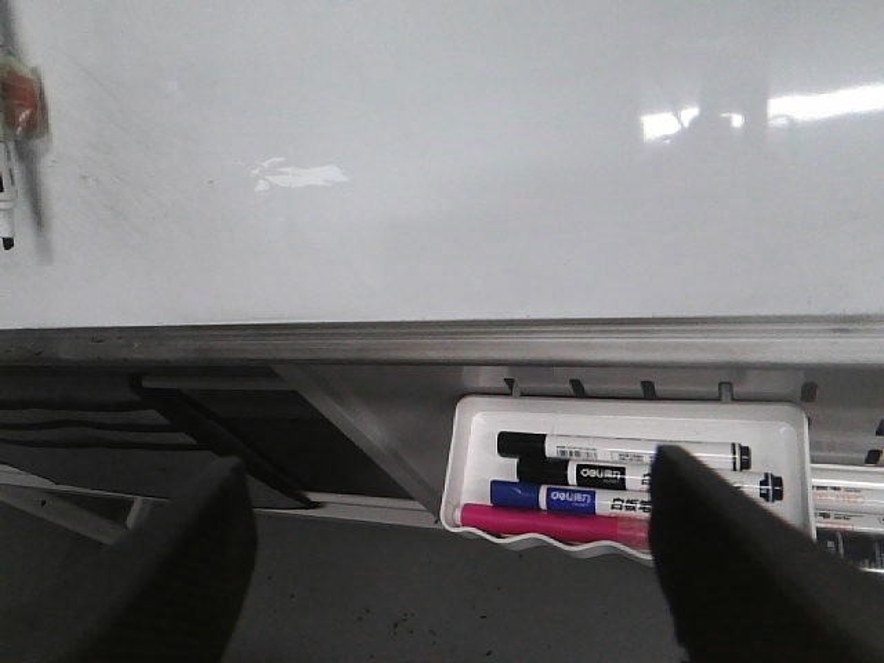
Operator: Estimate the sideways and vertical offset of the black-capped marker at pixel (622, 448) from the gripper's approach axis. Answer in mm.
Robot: It's 106 millimetres to the right and 141 millimetres down in the gripper's frame.
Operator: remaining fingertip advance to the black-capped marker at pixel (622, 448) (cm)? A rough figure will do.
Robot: About 25 centimetres along the axis.
